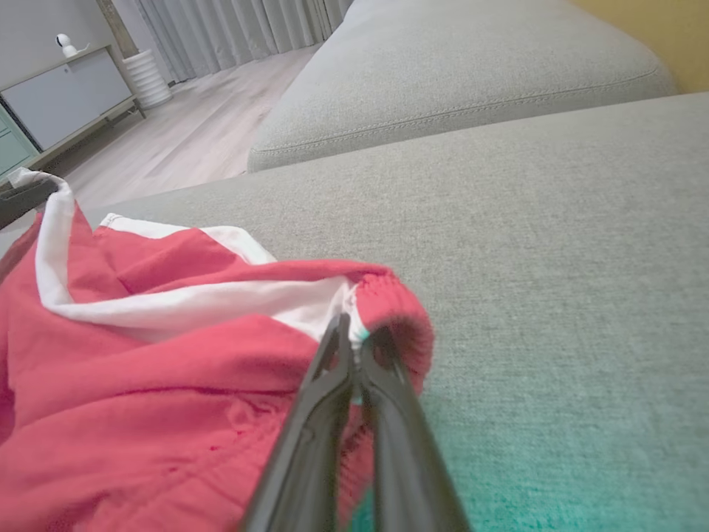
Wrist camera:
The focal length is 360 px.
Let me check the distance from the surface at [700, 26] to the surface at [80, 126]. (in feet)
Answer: 9
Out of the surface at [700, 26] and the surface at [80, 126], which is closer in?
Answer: surface at [700, 26]
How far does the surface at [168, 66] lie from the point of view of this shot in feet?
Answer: 12
